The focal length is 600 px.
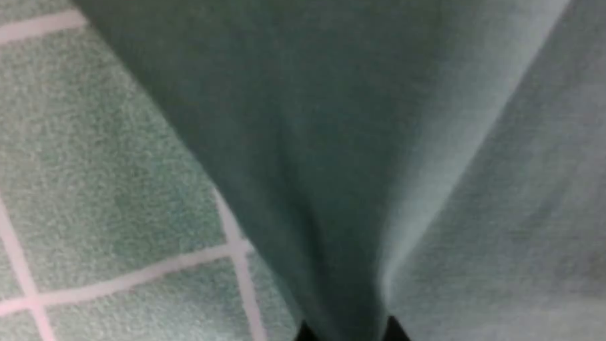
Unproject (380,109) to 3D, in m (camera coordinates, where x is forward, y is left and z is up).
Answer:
(0.114, -0.015, 0.011)

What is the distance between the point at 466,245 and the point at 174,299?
6.1 cm

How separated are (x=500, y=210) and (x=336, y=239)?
0.034m

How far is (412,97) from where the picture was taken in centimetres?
11.4

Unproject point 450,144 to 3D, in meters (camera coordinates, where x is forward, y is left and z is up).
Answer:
(0.118, -0.029, 0.005)

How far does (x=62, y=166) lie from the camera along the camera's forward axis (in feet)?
0.382

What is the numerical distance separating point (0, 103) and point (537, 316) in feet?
0.379

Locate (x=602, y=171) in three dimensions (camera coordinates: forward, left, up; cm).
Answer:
(12.1, -6.1, 0.0)

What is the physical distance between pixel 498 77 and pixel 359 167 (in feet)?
0.103

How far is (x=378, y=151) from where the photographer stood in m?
0.116

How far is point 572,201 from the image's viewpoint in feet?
0.400

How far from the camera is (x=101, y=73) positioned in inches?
4.42

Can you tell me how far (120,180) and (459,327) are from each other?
7.7 centimetres

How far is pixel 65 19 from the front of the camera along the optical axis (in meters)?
0.109

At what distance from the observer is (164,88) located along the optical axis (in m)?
0.112

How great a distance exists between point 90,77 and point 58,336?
0.054 m

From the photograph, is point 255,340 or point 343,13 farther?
point 255,340

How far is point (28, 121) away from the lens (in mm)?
114

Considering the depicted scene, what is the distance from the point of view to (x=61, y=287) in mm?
122
